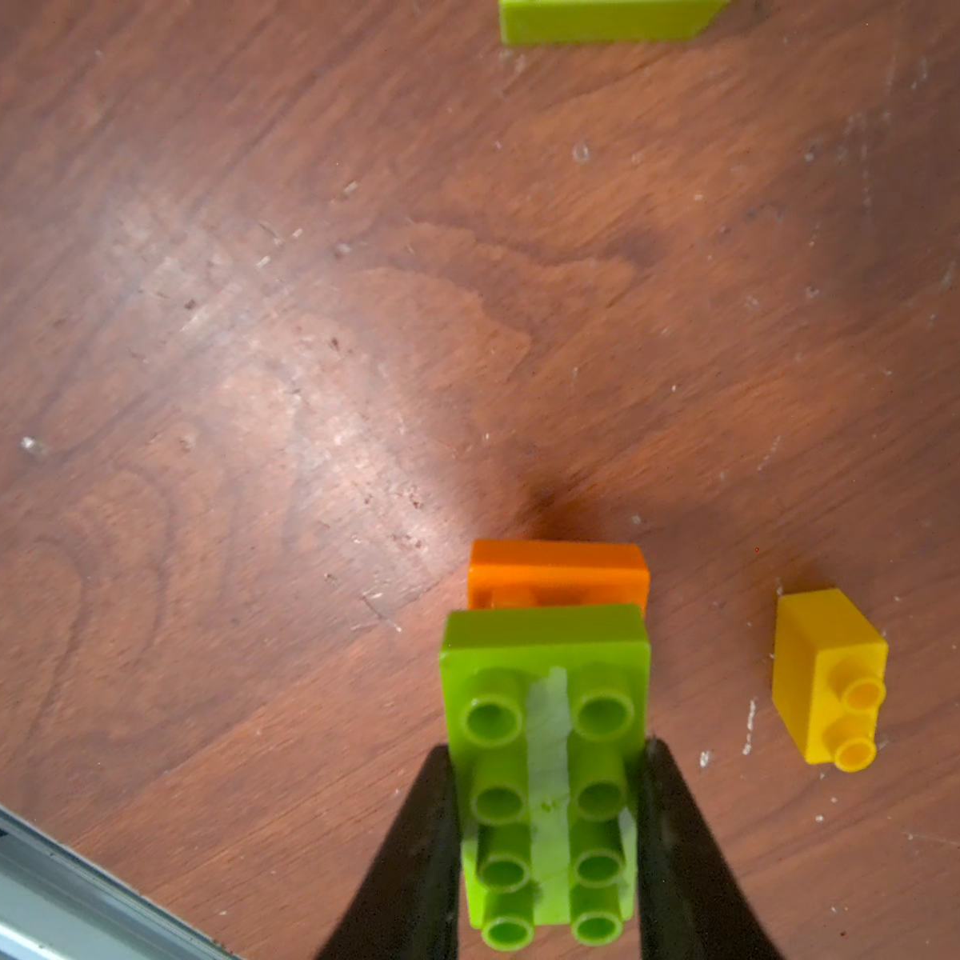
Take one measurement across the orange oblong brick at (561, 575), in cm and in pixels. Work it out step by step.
Real size ≈ 3.3 cm
Edge pixels: (469, 574), (649, 577)
Size in pixels = √((649 − 469)² + (577 − 574)²) = 180 px
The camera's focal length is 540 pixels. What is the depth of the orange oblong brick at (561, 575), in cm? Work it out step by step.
Depth = focal length × real size / size in pixels = 540 × 3.3 / 180 = 9.9 cm
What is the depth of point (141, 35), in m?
0.086
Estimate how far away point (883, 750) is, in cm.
15.5
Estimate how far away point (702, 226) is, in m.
0.101
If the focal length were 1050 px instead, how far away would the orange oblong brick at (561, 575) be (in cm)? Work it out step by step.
Depth = focal length × real size / size in pixels = 1050 × 3.3 / 180 = 19.2 cm
